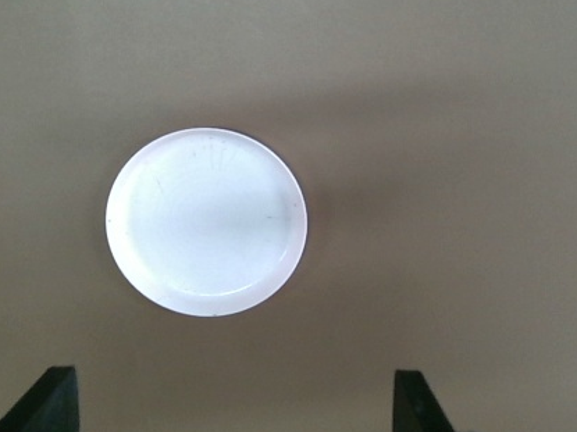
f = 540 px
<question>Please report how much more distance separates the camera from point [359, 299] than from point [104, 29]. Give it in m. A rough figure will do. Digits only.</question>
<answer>0.10</answer>
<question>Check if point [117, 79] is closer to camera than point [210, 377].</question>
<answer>yes</answer>
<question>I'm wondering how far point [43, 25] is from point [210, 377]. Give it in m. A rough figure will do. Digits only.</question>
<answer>0.38</answer>
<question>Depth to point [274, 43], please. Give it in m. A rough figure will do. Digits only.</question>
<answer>0.47</answer>
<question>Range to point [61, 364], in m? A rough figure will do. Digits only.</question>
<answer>0.57</answer>
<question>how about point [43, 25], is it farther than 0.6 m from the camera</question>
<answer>no</answer>
